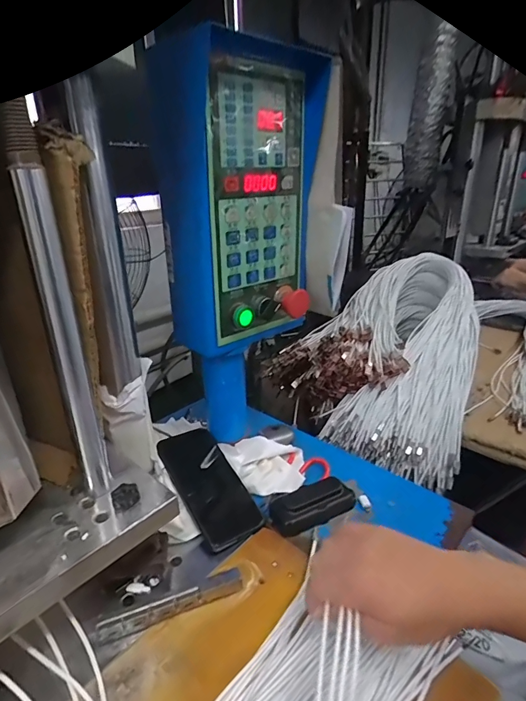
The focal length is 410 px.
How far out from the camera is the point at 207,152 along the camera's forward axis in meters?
0.418

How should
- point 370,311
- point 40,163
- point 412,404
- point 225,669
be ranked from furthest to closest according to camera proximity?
point 370,311 → point 412,404 → point 225,669 → point 40,163

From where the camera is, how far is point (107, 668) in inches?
13.73

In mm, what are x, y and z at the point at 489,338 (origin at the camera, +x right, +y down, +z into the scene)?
(556, -29, 1007)

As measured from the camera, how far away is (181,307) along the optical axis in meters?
0.513

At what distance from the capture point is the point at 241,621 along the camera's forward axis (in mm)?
405

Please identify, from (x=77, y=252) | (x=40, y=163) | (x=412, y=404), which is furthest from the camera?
(x=412, y=404)

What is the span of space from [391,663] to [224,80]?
55.7 cm

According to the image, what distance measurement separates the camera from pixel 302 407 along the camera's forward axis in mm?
850

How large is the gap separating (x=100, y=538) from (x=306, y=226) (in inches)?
16.85

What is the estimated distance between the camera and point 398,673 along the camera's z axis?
34.3 cm

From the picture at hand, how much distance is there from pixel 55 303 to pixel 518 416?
74.6cm

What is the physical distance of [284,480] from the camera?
54.3cm

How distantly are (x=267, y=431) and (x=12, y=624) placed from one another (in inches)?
15.77

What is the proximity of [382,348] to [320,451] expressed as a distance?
266mm

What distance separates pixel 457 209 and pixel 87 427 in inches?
51.55

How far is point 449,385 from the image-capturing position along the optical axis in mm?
738

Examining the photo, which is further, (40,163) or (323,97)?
(323,97)

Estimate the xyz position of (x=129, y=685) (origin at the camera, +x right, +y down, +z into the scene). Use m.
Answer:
(-0.113, 0.283, 0.346)

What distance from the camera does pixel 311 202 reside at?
536 mm

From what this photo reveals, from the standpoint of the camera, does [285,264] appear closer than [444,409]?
Yes

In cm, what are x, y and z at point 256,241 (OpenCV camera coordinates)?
(-0.8, -13.2, 49.5)

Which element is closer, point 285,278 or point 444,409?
point 285,278
